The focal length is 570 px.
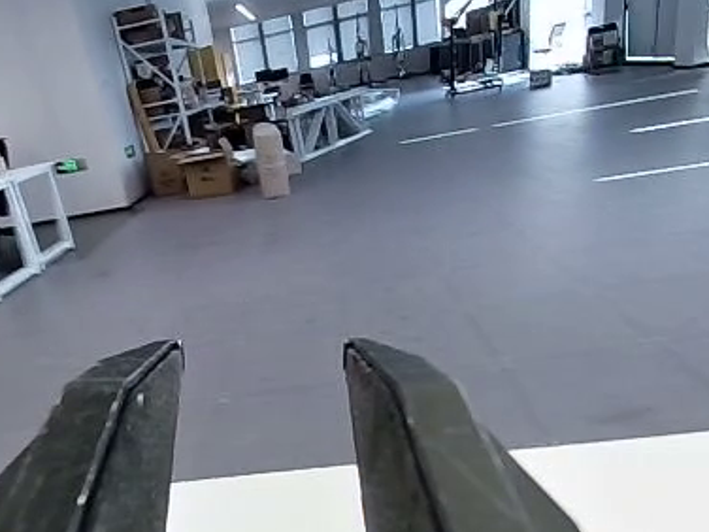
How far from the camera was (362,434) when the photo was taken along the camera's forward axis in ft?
0.289

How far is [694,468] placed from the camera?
0.428 metres

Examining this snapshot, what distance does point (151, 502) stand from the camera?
0.240 feet

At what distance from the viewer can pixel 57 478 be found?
0.187ft

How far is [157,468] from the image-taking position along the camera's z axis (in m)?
0.078

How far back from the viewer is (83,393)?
0.070m

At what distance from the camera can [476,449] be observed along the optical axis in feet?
0.213
